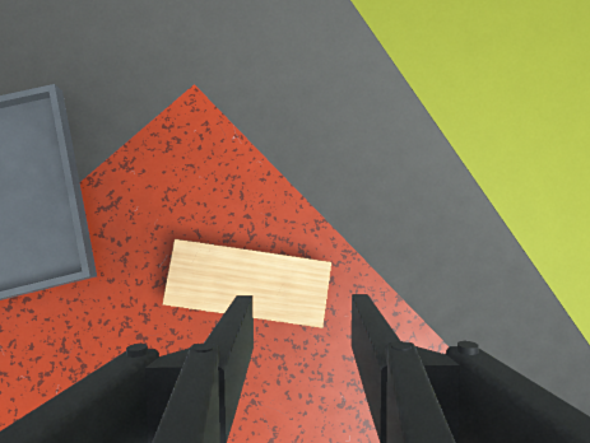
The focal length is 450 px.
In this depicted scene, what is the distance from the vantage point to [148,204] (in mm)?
371

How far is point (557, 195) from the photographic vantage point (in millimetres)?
1068

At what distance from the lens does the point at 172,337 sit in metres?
0.358

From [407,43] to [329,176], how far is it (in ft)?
2.862

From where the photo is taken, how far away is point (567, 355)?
1.188 ft

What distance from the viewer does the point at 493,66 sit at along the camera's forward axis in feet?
3.634

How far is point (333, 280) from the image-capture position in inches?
14.39

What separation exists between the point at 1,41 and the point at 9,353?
0.850 feet

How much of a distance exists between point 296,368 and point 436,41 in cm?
100.6

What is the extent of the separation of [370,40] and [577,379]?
0.328m

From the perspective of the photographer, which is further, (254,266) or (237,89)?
(237,89)

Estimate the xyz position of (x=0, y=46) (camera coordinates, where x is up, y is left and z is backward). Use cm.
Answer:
(14.9, 25.1, -38.8)

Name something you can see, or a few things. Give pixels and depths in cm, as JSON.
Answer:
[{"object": "block", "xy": [247, 274], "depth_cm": 33.9}]

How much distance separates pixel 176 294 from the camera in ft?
1.101

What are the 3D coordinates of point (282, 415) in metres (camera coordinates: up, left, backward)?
(-0.149, 0.010, -0.351)

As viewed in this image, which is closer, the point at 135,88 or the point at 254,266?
the point at 254,266

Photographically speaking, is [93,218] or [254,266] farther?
[93,218]

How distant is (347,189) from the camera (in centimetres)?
37.7
